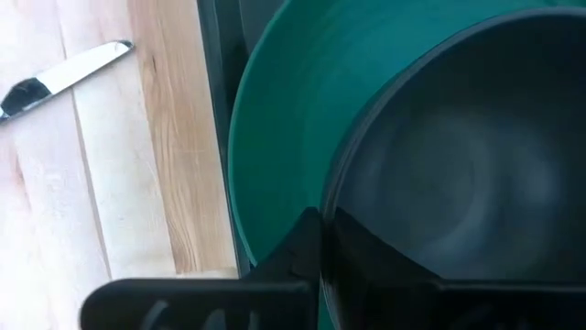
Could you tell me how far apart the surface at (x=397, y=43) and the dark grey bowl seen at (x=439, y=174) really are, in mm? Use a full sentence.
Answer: The vector from the surface at (x=397, y=43) to the dark grey bowl seen at (x=439, y=174) has a length of 91 mm.
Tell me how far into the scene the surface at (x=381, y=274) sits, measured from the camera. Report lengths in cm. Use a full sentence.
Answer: The surface at (x=381, y=274) lies at roughly 6.1 cm from the camera.
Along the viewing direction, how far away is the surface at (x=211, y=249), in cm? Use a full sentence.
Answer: Relative to the camera, the surface at (x=211, y=249) sits at a depth of 20.0 cm.
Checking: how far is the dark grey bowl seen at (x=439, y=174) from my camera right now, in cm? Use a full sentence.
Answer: In this image, the depth of the dark grey bowl seen at (x=439, y=174) is roughly 14.3 cm.
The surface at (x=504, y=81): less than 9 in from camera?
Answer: Yes.
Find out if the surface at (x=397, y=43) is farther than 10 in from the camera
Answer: No.
